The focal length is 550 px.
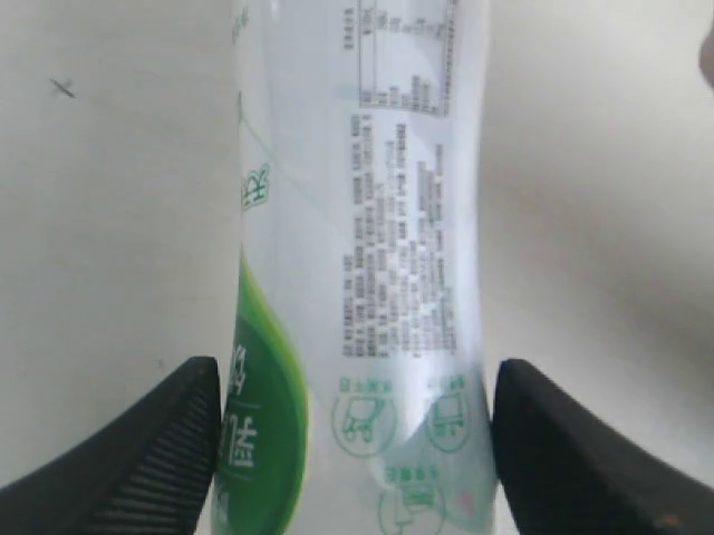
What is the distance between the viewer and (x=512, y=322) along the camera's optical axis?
0.20 metres

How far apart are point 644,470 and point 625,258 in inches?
5.81

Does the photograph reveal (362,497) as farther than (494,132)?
No

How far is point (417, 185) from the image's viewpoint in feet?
0.31

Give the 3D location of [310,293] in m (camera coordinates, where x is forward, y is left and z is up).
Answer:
(0.091, 0.007, -0.008)

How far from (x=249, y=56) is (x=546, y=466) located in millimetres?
86

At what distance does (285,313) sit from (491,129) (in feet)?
0.46

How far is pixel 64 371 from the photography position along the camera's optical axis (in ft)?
0.61

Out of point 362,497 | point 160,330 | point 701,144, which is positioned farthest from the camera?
point 701,144

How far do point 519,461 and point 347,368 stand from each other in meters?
0.04

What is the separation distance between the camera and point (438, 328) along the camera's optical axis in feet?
0.31

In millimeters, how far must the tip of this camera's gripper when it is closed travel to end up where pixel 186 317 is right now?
92

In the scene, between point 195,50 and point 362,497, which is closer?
point 362,497

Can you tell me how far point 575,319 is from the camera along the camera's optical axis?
0.20 m

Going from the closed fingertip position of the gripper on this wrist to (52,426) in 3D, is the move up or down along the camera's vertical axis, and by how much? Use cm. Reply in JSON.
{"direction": "down", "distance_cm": 2.9}

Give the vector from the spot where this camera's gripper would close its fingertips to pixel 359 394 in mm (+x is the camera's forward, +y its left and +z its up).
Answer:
(-32, -1, 8)

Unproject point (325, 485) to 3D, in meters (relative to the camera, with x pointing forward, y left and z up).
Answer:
(0.071, 0.004, -0.031)

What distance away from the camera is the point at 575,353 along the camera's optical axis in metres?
0.20

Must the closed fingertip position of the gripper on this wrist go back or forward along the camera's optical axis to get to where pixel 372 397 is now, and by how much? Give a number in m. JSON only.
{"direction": "back", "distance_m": 0.033}

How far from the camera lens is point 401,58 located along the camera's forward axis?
0.316ft

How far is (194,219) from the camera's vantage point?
0.20m

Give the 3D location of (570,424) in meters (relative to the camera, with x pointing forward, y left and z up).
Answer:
(0.085, -0.033, -0.027)

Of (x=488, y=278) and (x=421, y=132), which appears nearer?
(x=421, y=132)

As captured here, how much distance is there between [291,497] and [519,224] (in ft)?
0.51

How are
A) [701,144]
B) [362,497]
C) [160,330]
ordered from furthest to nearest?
1. [701,144]
2. [160,330]
3. [362,497]

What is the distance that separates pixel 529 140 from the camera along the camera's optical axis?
20.7 centimetres

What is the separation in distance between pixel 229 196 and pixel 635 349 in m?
0.16
